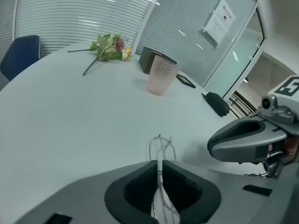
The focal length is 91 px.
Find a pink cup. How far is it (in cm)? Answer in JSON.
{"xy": [162, 75], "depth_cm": 22.0}
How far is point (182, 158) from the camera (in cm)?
14.5
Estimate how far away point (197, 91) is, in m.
0.537
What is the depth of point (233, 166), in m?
0.183
